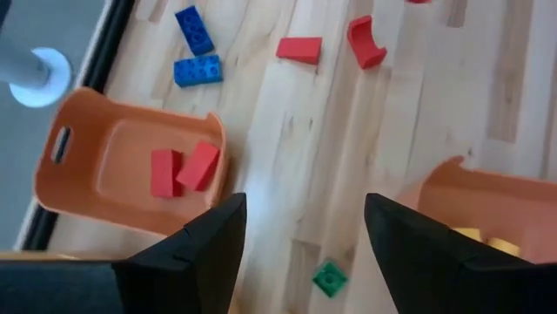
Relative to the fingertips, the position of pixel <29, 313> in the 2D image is lower.
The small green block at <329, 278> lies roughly 26 centimeters from the fingertips.
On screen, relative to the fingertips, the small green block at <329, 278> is lower.
